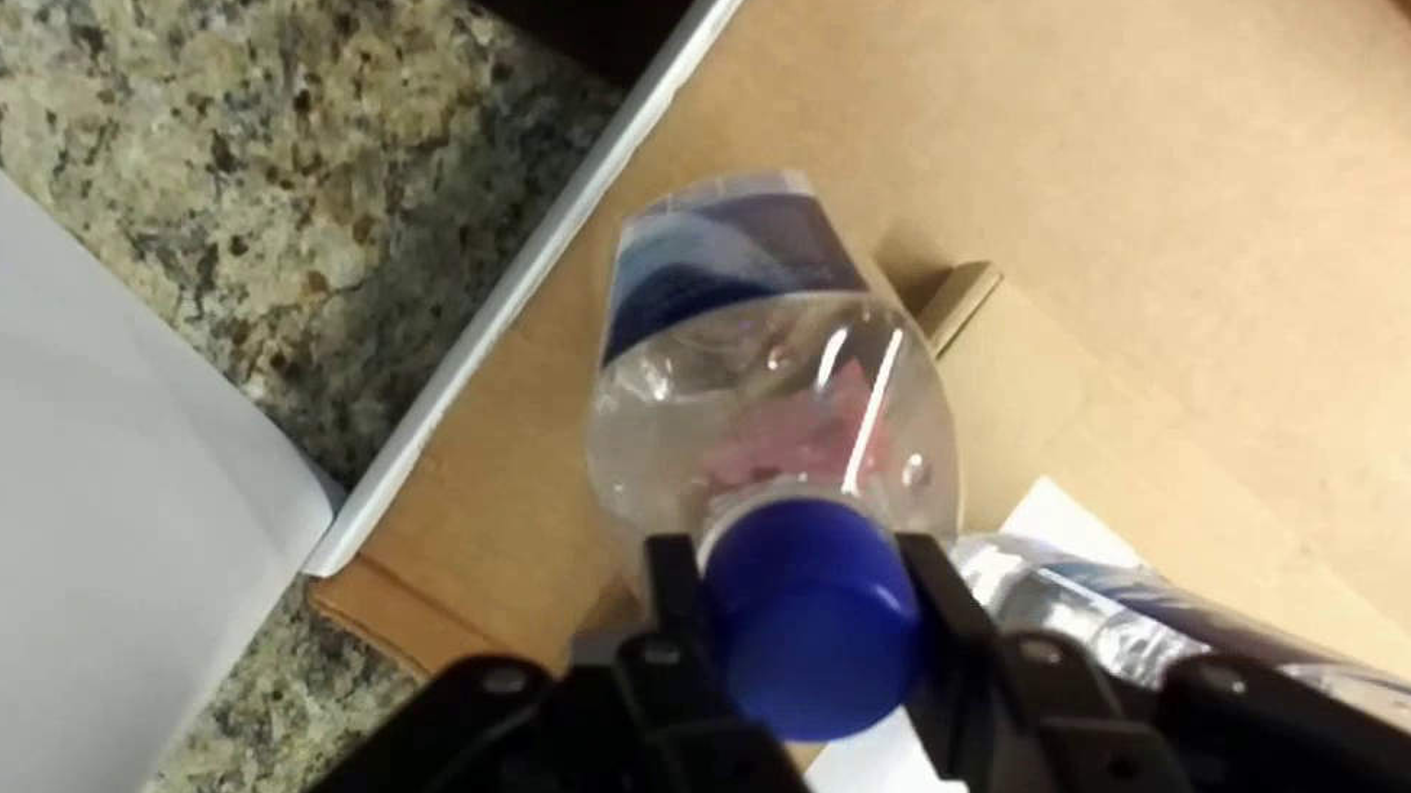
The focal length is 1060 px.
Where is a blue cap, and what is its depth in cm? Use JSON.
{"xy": [808, 595], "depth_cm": 14.1}
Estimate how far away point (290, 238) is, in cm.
28.5
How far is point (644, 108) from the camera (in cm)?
26.9
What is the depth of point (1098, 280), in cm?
30.8
